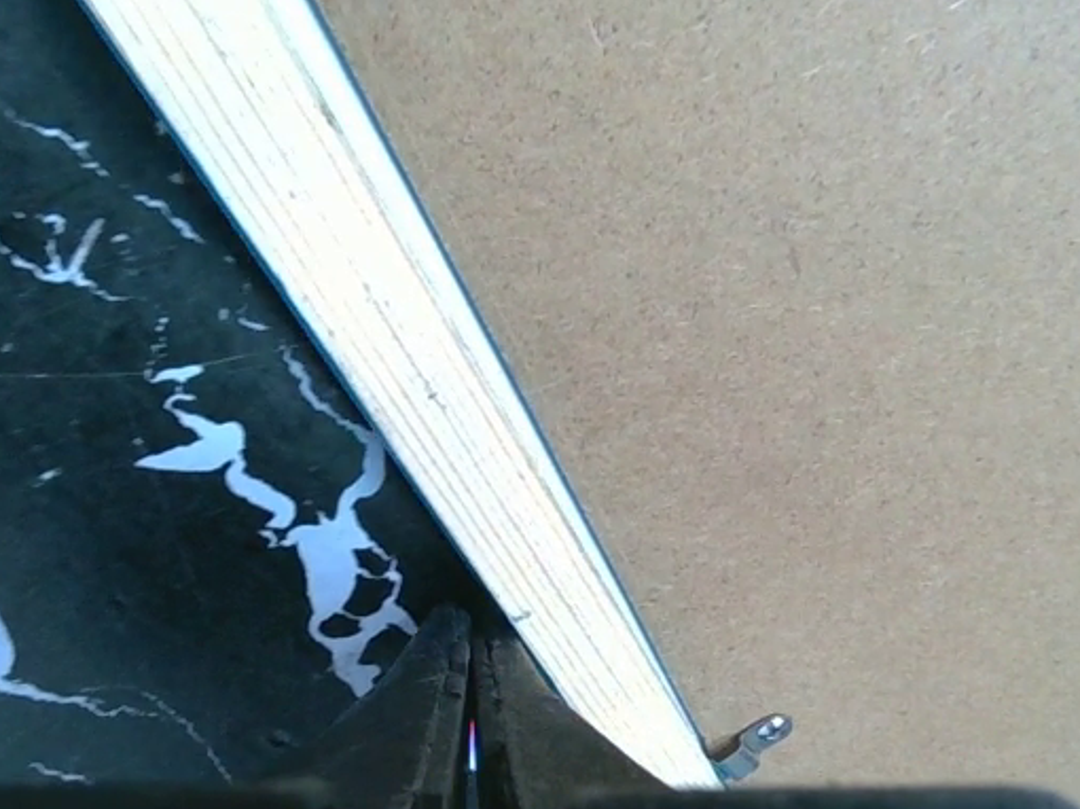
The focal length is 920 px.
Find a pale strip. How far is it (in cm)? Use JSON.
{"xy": [236, 66], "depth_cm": 10.0}
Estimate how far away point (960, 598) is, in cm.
17.7
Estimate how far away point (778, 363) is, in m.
0.144
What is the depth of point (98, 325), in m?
0.110
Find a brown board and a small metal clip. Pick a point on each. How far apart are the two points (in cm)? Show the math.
Brown board: pixel (928, 267), depth ≈ 14.2 cm
Small metal clip: pixel (735, 750), depth ≈ 18.3 cm
Gap in the image plane ≈ 8.8 cm
Depth gap = 18.3 - 14.2 = 4.1 cm
Distance = √(gap in the image plane² + depth gap²) = √(8.8² + 4.1²) = 9.7 cm
